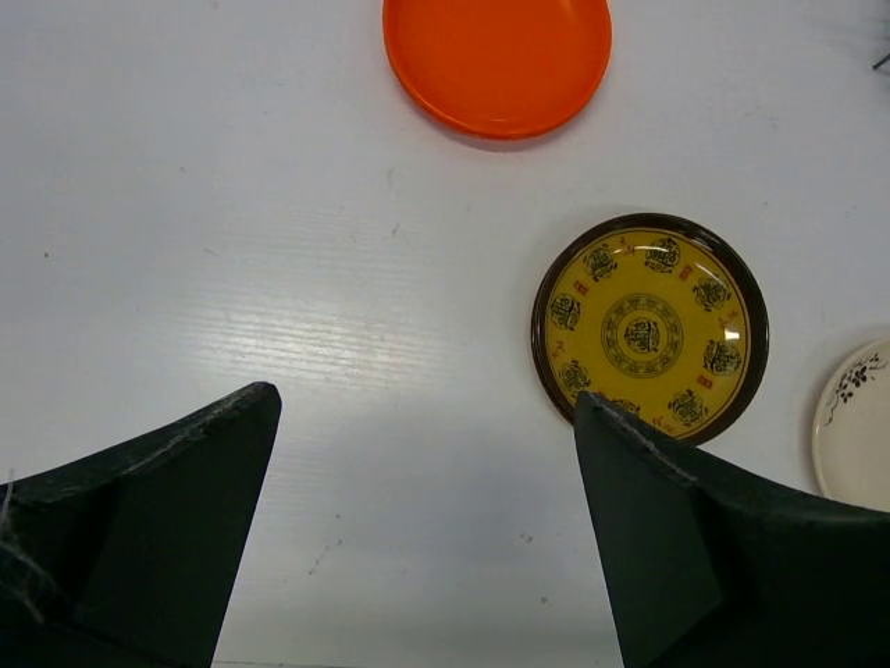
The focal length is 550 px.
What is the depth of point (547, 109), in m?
0.361
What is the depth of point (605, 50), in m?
0.361
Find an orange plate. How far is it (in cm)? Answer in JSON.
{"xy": [498, 68], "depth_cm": 36.3}
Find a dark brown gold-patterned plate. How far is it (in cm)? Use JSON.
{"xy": [650, 316], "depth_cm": 35.7}
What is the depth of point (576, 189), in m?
0.365
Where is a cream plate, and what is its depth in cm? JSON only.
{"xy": [851, 423], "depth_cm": 36.6}
